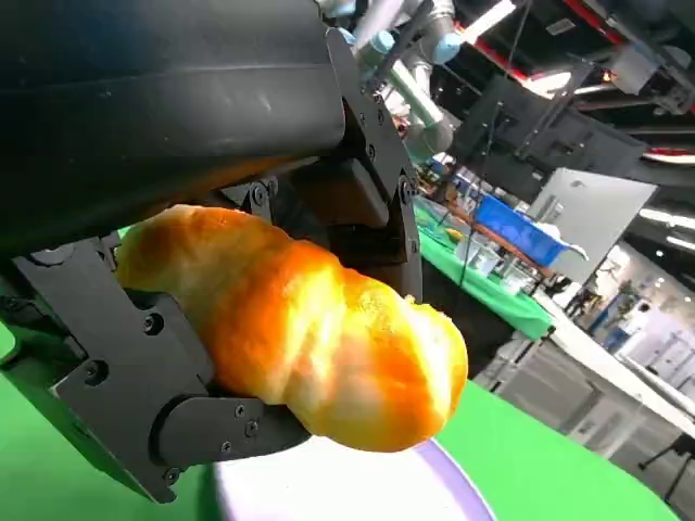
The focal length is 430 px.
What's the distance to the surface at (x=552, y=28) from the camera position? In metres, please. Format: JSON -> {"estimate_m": 3.73}
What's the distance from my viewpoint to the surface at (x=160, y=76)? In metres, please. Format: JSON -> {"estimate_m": 0.06}
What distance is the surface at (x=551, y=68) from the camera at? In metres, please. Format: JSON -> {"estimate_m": 3.94}
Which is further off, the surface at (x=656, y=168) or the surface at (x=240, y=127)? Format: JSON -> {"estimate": "surface at (x=656, y=168)"}
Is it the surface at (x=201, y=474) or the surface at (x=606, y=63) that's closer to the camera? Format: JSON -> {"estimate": "surface at (x=201, y=474)"}
